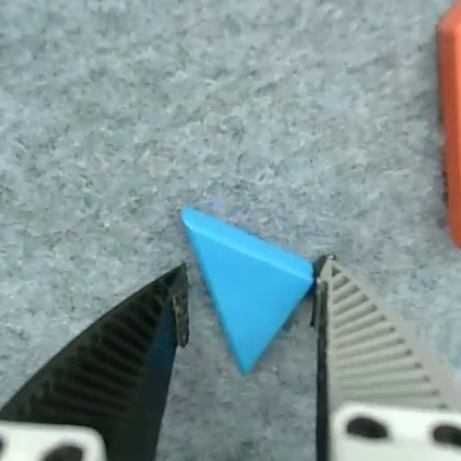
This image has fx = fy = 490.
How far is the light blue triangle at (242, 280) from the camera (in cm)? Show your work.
Actual span ≈ 2.3 cm
Endpoints: (210, 292), (301, 258)
Apparent span = sqrt((301 - 210)^2 + (292 - 258)^2) = 97 px
Depth = focal length * actual span / apparent span = 490 * 2.3 / 97 = 11.6 cm
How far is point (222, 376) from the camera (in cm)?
13.6
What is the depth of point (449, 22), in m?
0.09
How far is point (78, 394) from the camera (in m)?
0.09
